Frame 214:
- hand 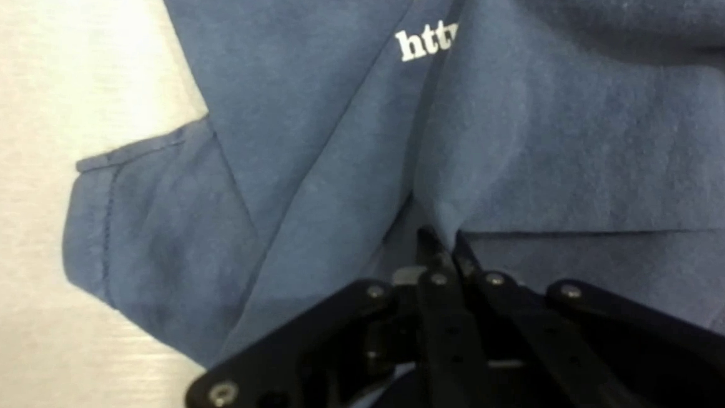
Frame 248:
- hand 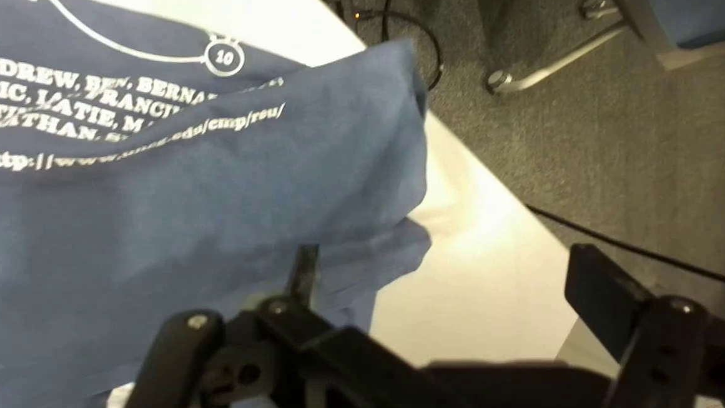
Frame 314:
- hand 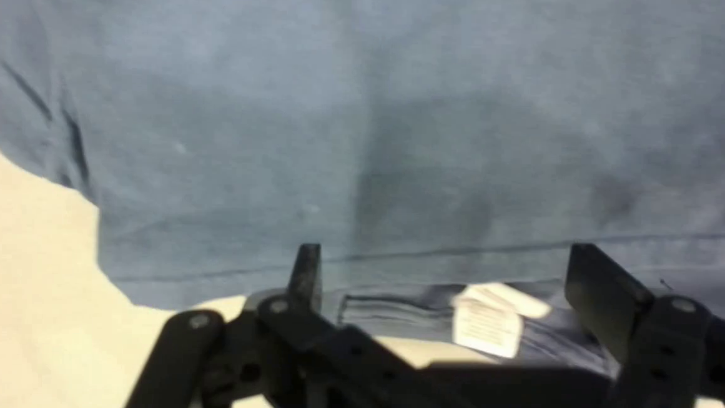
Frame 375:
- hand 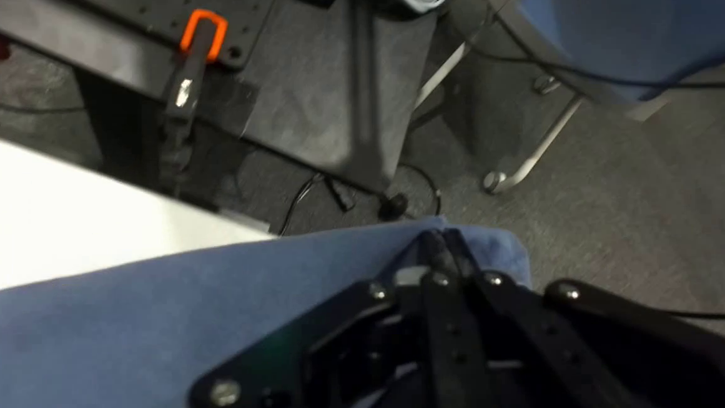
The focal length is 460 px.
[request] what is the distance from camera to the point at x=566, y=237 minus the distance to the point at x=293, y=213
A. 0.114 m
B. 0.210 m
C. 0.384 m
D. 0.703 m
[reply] B.
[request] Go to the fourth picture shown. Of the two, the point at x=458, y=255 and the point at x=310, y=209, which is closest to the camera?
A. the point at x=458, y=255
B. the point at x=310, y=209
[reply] A.
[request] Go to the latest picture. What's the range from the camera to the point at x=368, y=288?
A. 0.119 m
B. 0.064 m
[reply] A.
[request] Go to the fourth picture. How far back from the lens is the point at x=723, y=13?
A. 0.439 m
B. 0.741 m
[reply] B.
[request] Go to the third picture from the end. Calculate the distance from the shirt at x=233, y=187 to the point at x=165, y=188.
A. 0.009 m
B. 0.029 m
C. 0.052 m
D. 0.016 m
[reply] C.
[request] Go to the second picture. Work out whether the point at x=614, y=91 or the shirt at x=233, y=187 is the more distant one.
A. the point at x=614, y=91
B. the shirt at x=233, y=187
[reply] A.
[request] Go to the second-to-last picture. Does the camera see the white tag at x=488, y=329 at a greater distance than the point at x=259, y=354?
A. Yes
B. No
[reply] A.
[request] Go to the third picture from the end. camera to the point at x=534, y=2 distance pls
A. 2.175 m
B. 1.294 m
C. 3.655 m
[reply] B.
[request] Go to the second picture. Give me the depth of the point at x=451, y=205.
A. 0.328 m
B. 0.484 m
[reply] B.
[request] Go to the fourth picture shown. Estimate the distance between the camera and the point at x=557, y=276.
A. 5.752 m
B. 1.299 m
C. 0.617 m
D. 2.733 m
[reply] B.
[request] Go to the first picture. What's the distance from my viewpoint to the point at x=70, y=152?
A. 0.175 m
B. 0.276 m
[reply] A.
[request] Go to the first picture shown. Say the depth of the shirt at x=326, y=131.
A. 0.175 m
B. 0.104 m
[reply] A.
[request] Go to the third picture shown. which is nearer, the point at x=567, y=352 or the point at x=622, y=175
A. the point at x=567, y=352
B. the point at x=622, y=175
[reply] B.
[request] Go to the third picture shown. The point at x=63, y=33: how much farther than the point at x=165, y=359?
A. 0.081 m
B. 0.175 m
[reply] A.
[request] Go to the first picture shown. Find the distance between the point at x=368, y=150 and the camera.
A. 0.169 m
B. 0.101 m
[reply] A.
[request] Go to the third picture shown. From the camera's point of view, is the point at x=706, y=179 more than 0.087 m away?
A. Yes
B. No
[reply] A.
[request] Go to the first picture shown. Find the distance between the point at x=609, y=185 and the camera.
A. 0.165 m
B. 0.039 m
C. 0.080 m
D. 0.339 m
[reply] A.
